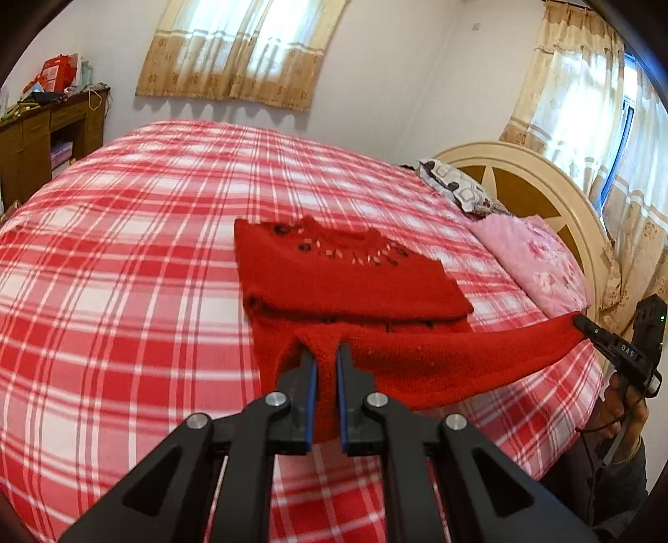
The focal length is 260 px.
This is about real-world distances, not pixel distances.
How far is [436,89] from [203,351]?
8.409 ft

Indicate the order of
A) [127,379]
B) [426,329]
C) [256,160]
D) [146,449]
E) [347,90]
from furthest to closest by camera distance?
1. [347,90]
2. [256,160]
3. [426,329]
4. [127,379]
5. [146,449]

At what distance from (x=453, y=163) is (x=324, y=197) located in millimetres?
1425

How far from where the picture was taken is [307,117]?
71.41 inches

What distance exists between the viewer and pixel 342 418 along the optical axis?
2.91 inches

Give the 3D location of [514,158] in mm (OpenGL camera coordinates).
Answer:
(1101, 742, -1045)

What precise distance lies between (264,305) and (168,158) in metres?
0.570

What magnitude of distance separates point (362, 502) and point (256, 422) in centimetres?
18.4

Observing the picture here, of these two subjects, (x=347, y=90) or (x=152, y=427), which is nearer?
(x=152, y=427)

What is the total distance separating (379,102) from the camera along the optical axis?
5.926ft

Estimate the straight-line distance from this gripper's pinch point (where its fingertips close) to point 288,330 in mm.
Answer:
149

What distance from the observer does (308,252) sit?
405 millimetres

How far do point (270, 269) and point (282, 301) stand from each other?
5.2 cm

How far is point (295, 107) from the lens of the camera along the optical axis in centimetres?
168.0

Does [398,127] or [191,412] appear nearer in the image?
[191,412]

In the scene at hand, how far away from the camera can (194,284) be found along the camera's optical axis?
0.934 ft

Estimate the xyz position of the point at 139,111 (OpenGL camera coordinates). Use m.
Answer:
(-1.564, 1.455, -1.321)

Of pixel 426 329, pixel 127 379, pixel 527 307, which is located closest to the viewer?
pixel 127 379

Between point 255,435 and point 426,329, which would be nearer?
point 255,435

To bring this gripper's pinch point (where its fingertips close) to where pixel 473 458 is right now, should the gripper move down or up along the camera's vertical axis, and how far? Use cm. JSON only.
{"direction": "down", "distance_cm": 1.7}

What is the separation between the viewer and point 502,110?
1.076 m

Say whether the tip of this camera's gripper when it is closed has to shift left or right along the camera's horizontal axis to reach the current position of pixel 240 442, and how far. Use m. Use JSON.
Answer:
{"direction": "left", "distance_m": 0.023}

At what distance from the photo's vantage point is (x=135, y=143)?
1.866 ft

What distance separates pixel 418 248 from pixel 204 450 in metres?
0.591

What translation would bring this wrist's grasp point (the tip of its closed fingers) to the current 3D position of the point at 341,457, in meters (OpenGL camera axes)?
(0.014, -0.120, -0.060)

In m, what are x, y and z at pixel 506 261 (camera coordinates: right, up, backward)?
(0.648, 0.086, -0.747)

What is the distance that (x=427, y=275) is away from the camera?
0.466 m
